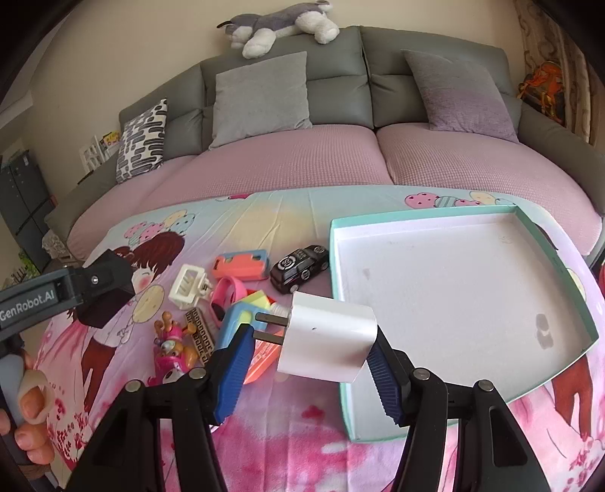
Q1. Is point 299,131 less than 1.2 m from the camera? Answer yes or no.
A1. yes

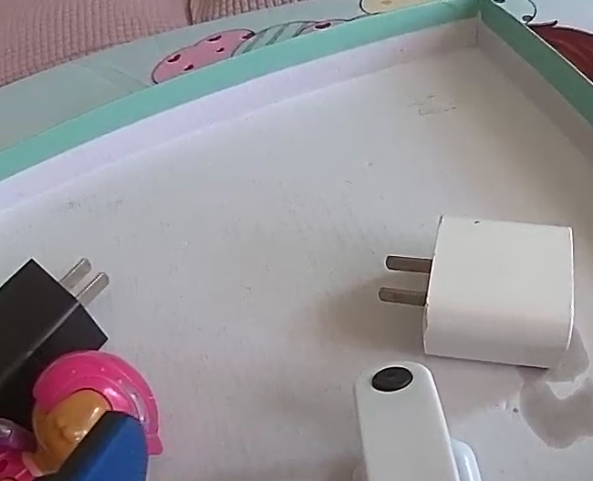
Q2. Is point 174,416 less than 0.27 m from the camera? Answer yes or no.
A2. yes

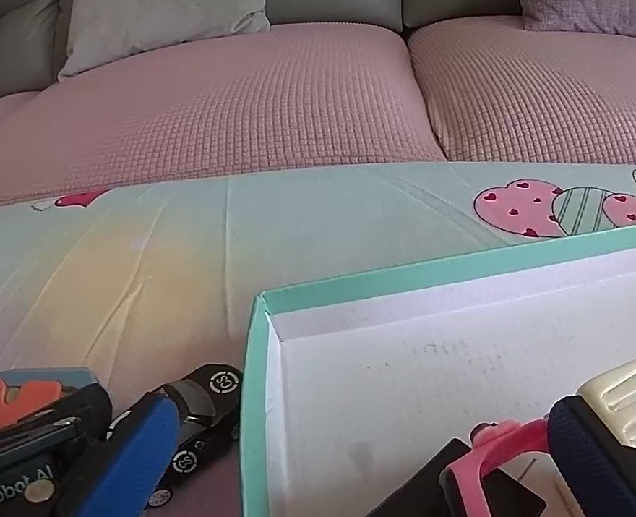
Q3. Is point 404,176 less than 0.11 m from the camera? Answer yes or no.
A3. no

